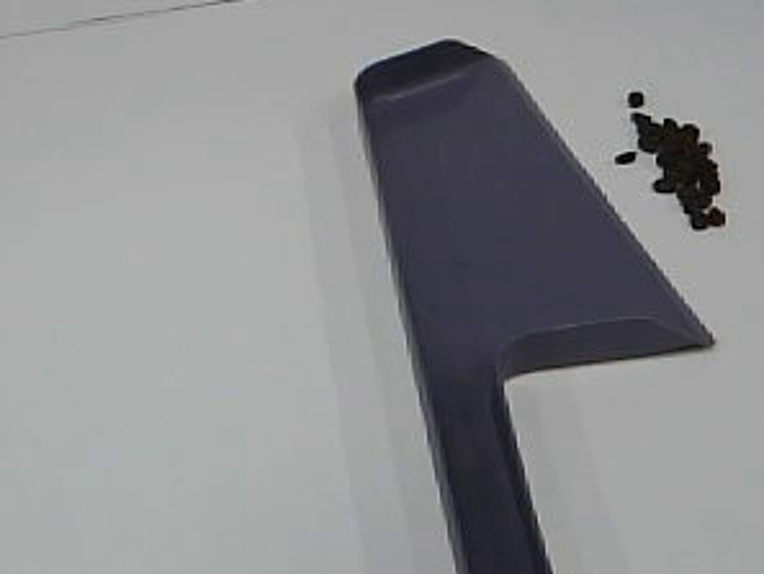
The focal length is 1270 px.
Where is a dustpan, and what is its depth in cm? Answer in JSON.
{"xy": [495, 266], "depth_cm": 49.0}
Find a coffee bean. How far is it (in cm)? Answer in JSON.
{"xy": [675, 166], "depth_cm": 51.9}
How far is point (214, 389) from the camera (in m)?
0.465
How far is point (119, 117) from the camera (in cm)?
57.3
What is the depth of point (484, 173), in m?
0.525
